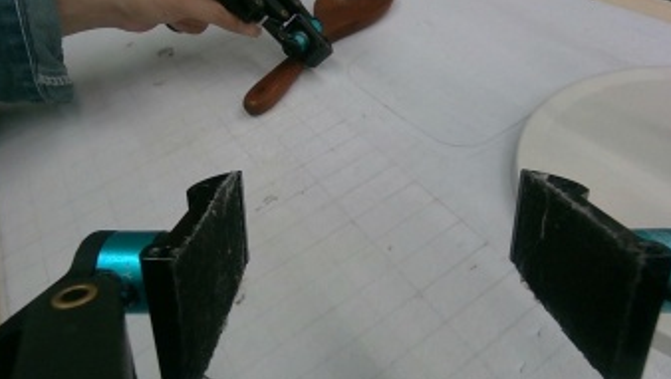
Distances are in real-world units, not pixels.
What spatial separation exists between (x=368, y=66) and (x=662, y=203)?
22.5cm

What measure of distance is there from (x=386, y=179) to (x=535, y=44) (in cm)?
18.6

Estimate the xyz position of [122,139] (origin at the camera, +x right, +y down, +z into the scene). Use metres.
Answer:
(-0.167, -0.039, 0.337)

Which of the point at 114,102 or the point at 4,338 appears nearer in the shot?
the point at 4,338

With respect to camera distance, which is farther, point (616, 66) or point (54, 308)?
point (616, 66)

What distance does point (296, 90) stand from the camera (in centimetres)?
34.8

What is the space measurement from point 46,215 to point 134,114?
0.108 m

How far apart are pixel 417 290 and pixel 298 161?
0.122 m

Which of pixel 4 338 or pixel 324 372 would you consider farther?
pixel 324 372

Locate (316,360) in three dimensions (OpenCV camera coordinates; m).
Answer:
(-0.009, 0.080, 0.203)

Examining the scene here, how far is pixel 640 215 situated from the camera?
0.216m

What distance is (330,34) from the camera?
0.378 m

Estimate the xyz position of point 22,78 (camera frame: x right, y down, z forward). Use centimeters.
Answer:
(-23.8, -8.5, 32.4)

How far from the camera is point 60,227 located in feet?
0.929

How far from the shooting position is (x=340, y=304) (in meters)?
0.220

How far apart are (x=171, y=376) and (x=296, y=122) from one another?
0.260 meters

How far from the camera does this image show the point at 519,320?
0.664ft

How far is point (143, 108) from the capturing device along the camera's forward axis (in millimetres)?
363

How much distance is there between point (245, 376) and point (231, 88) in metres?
0.241

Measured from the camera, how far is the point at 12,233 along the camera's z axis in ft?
0.938

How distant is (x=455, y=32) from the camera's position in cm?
37.4

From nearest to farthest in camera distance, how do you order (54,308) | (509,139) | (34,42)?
(54,308), (509,139), (34,42)

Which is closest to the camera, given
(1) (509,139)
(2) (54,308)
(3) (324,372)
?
(2) (54,308)
